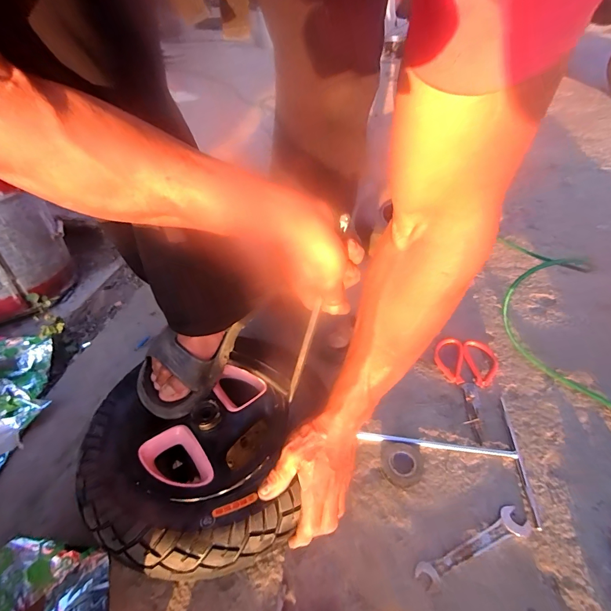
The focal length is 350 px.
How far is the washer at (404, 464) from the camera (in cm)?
49.3
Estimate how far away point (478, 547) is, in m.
0.420
